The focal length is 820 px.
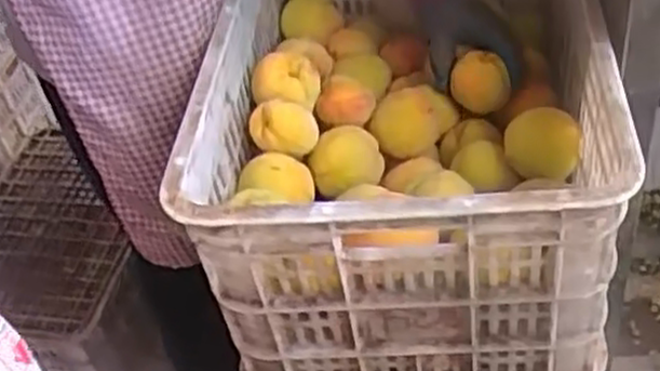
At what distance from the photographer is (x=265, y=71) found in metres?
0.79

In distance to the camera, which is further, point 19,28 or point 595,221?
point 19,28

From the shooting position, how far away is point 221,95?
745mm

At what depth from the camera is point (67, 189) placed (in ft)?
5.74

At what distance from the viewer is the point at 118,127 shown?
2.631ft

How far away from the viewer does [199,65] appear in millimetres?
752

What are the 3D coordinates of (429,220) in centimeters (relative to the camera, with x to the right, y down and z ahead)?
(7.2, 2.5, 59.0)

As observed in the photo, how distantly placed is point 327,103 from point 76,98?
0.23m

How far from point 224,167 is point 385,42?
0.35 metres

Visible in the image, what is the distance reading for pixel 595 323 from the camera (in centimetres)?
69.9

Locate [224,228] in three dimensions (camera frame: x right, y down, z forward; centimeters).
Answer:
(-7.6, 3.1, 61.6)

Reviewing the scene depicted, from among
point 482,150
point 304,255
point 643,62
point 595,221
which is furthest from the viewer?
point 482,150

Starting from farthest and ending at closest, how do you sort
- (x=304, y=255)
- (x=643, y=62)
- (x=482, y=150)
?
(x=482, y=150) → (x=643, y=62) → (x=304, y=255)

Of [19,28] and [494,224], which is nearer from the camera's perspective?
[494,224]

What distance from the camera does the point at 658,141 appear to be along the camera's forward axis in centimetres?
79.0

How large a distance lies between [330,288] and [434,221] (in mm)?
131

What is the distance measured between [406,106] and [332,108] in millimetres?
73

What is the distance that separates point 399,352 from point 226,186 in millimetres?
208

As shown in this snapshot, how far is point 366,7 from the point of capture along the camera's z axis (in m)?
1.04

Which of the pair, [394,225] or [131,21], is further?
[131,21]

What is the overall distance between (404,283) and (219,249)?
14.8 cm

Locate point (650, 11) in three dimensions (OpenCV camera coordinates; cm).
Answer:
(26.7, -14.4, 65.4)

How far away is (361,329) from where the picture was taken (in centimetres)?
70.8
